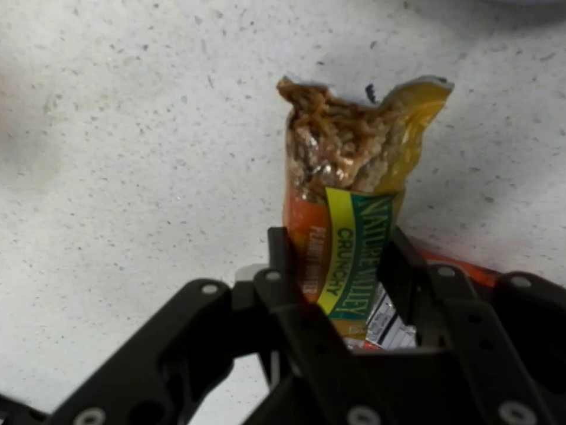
Q1. Find which of the point at (513, 95) and the nature valley bar at (346, 159) lies farther from the camera.
A1. the point at (513, 95)

Q2. What's the range from the camera to the point at (496, 386)?
A2. 78 mm

Q3. What's the distance to the point at (329, 127) from the camera position?
A3. 130 mm

Q4. Could you work out the distance between the point at (496, 386) and the nature valley bar at (346, 159)?
A4. 73 mm

Q5. What's the distance from my viewpoint to the point at (315, 47)?
A5. 165 mm

Q6. depth of the point at (53, 321)
A6. 297 mm

